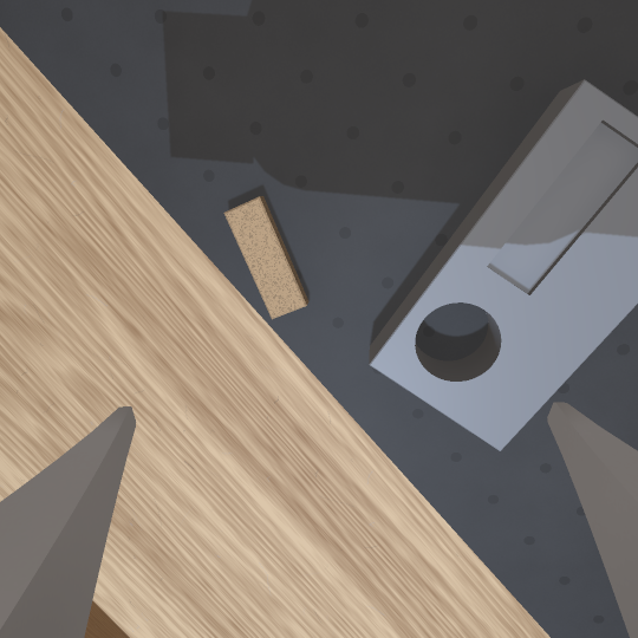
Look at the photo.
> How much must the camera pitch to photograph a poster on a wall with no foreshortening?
73°
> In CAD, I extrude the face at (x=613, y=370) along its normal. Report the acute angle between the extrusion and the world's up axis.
0°
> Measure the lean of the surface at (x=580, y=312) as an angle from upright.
90°
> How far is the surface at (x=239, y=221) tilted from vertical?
90°
